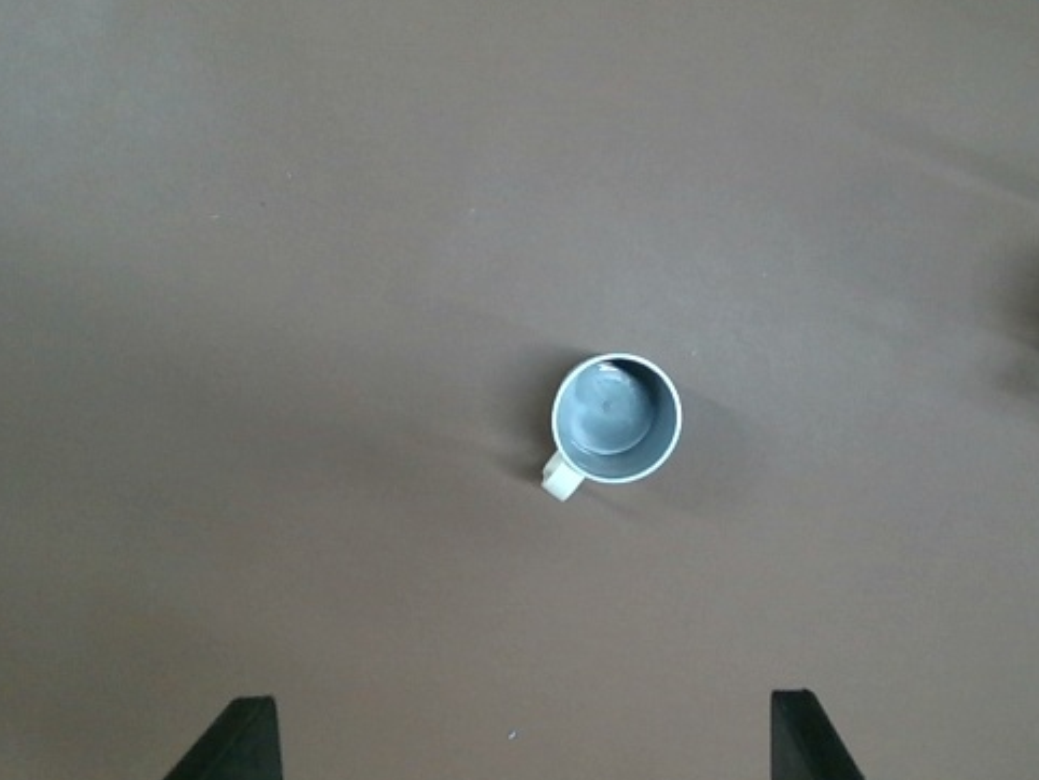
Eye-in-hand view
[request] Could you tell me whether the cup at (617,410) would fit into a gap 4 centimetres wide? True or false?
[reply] false
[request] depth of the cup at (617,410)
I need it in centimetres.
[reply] 62 centimetres
